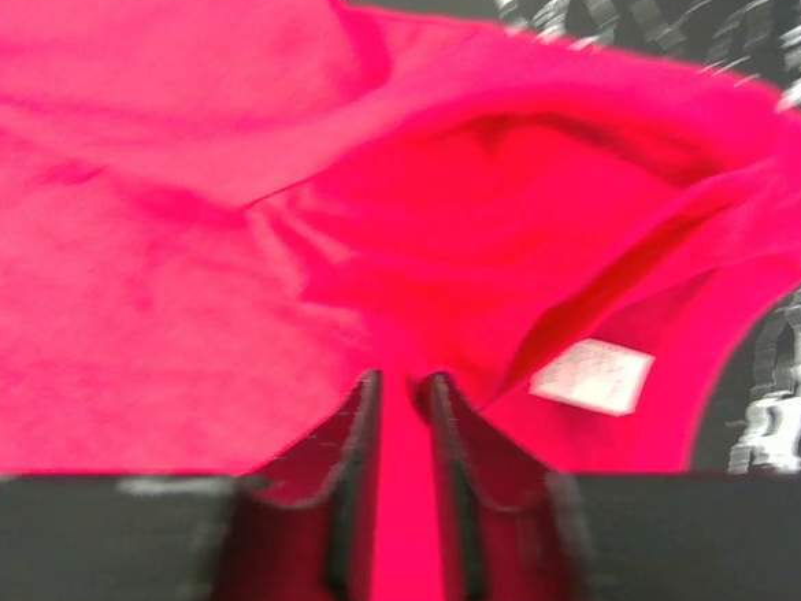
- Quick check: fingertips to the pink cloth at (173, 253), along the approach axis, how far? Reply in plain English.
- 7 centimetres from the fingertips.
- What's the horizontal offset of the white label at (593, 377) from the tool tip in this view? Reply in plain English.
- It comes to 7 centimetres to the right.
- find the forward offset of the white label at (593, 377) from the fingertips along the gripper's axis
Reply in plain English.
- 3 centimetres in the pointing direction.
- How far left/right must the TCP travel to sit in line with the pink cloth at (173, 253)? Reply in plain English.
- 9 centimetres to the left, approximately.
